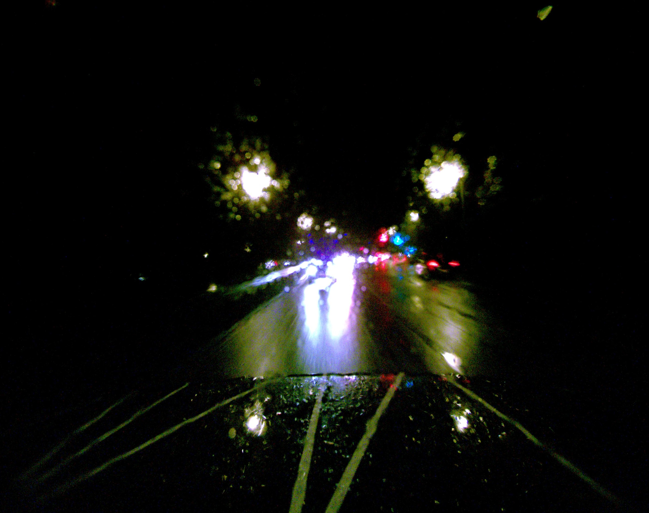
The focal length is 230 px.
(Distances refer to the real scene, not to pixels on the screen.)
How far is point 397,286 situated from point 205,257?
31.1 ft

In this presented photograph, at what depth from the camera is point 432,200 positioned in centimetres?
3232

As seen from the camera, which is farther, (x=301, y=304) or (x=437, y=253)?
(x=437, y=253)

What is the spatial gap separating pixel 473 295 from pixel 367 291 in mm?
16596

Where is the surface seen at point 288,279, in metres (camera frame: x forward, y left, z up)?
(14.99, 2.43, -1.36)

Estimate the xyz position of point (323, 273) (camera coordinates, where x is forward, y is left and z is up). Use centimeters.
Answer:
(1352, 16, -84)

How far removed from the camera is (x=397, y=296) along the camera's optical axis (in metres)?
9.00

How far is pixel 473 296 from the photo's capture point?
21737 mm

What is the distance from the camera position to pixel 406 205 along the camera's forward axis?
130 feet

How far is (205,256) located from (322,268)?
620cm

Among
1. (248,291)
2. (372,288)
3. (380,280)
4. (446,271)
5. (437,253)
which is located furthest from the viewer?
(437,253)

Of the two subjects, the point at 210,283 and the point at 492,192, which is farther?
the point at 492,192

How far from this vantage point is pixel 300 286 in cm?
1249

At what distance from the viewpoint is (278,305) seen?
25.8 ft

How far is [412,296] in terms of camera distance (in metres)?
8.89

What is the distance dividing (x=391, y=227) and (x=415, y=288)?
4838cm

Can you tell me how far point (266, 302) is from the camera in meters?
7.76

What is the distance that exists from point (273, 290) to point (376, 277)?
8.78m

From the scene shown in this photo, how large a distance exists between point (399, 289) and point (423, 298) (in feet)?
7.40

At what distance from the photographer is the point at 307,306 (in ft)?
25.1

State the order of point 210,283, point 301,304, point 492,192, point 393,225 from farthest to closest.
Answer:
point 393,225, point 492,192, point 210,283, point 301,304

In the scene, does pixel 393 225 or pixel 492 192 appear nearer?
pixel 492 192

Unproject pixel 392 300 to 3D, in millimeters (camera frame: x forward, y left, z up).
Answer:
(8473, -2468, -1527)
